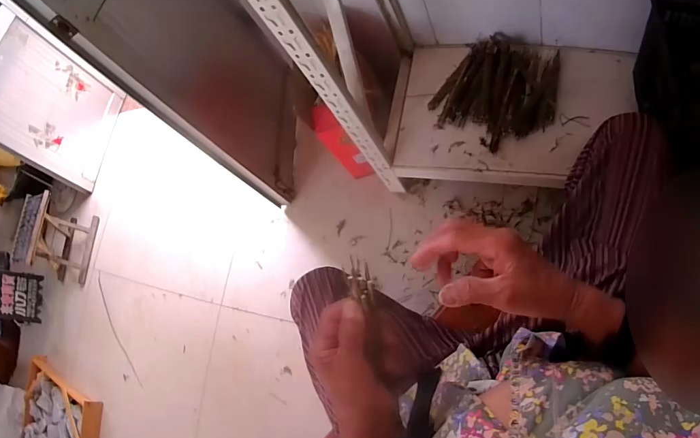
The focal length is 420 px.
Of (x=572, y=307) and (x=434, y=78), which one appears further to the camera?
(x=434, y=78)

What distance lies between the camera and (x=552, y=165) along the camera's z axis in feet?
3.018

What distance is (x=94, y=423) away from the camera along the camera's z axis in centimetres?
133.3

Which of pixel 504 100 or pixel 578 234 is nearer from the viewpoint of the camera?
pixel 578 234

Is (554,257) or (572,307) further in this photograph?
(554,257)

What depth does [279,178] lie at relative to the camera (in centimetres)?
128.7

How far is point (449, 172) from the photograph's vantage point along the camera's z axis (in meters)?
1.011

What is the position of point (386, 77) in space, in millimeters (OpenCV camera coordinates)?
(106, -421, 1196)

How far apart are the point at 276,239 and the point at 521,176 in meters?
0.770

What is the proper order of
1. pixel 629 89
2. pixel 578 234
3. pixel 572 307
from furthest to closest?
pixel 629 89 → pixel 578 234 → pixel 572 307

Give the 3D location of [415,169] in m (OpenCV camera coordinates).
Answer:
(0.164, -0.124, 1.042)

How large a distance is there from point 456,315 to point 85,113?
2.139m

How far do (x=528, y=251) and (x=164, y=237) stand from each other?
1.500m

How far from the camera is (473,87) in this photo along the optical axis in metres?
1.025

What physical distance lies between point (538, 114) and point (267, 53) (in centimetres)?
90.1

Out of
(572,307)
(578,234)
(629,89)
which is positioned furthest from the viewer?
(629,89)

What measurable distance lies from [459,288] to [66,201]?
2.352m

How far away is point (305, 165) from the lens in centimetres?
138.9

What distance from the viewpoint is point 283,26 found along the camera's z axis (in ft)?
1.983

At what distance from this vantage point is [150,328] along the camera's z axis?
1415 mm

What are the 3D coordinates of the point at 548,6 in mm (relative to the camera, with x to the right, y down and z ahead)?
(506, -556, 897)

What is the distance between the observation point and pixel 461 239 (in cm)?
33.3

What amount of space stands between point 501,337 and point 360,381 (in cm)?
22.1
